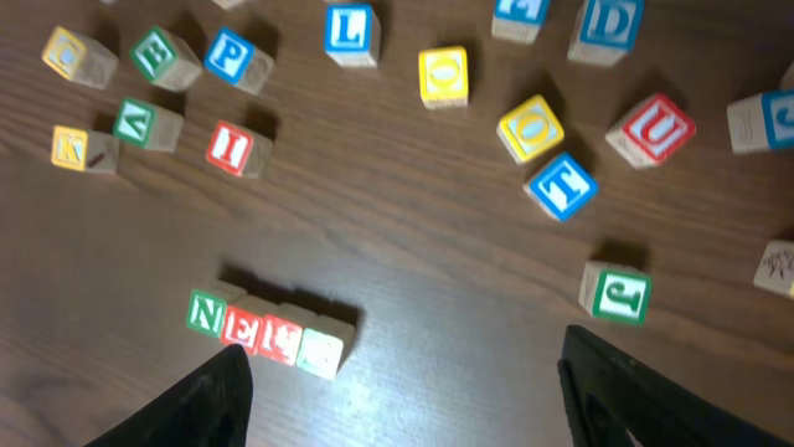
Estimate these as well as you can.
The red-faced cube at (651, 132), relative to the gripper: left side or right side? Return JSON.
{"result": "right"}

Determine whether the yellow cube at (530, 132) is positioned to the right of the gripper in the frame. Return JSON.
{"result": true}

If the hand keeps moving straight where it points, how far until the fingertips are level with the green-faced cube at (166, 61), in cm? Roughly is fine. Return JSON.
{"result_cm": 24}

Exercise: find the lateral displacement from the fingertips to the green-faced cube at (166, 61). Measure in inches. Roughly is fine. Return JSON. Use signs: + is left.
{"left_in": 6}

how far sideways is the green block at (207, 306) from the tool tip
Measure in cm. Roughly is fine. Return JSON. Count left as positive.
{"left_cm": 14}

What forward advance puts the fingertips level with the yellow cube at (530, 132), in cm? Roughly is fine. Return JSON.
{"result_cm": 17}

